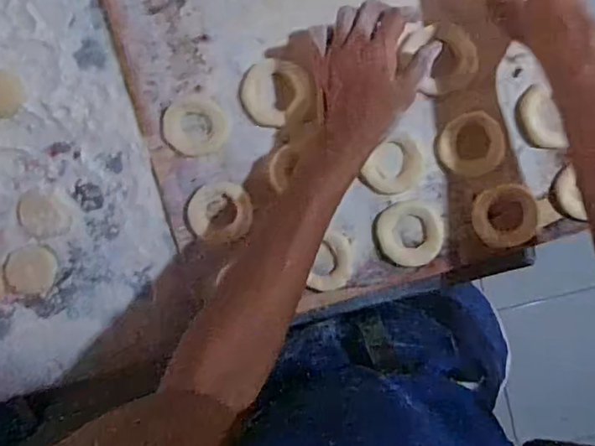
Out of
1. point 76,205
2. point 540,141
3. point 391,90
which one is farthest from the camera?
point 76,205

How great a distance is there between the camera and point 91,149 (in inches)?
22.74

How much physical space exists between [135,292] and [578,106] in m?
0.446

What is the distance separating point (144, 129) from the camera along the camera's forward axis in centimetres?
56.6

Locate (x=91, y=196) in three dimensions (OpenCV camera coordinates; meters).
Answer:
(-0.211, -0.027, 0.588)

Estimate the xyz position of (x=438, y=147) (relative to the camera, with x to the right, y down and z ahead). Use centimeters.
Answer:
(13.7, -7.4, 53.8)

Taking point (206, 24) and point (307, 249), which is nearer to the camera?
point (307, 249)

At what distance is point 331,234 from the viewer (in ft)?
1.820

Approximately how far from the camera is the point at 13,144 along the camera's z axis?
574mm

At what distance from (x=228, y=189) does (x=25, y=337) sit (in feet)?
0.874

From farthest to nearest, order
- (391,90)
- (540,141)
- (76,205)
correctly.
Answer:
(76,205)
(540,141)
(391,90)

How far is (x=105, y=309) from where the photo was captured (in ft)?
1.948

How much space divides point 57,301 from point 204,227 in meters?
0.177

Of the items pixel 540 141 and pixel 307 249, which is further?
pixel 540 141

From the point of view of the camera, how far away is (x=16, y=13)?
0.565m

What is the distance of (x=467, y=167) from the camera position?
537mm

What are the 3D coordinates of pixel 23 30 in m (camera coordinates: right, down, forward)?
(-0.268, -0.189, 0.566)

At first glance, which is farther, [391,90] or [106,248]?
[106,248]

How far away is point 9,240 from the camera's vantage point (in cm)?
58.8

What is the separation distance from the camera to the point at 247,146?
55.4 cm

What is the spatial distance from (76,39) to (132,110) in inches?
3.44

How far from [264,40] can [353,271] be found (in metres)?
0.240

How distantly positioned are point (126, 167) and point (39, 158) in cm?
8.9
